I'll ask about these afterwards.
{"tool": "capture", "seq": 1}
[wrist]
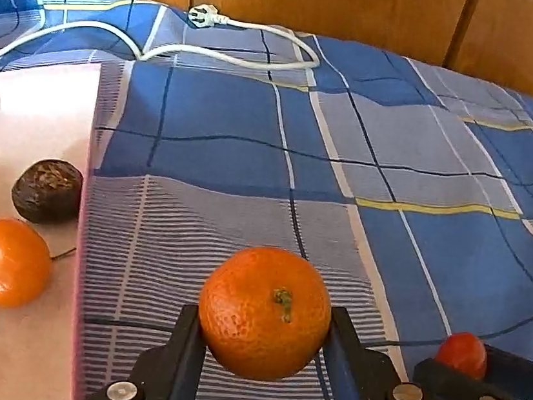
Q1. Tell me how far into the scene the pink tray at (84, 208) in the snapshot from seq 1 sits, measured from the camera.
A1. roughly 174 millimeters

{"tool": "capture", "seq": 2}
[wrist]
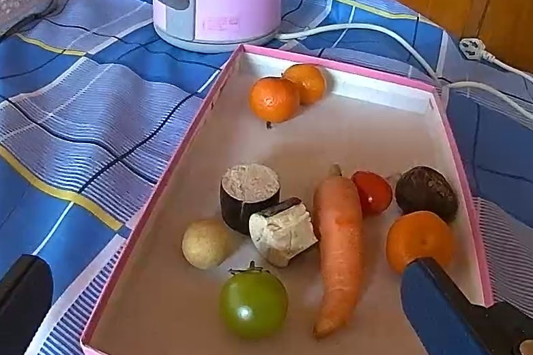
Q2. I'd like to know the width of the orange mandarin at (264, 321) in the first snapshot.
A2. roughly 36 millimeters

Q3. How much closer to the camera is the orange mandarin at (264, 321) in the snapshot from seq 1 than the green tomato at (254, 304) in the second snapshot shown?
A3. 77 millimeters

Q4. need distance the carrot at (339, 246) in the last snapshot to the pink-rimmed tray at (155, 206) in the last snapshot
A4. roughly 101 millimeters

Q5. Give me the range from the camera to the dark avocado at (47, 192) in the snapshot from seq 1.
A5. roughly 183 millimeters

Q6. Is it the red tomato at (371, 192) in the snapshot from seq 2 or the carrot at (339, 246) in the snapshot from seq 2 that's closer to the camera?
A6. the carrot

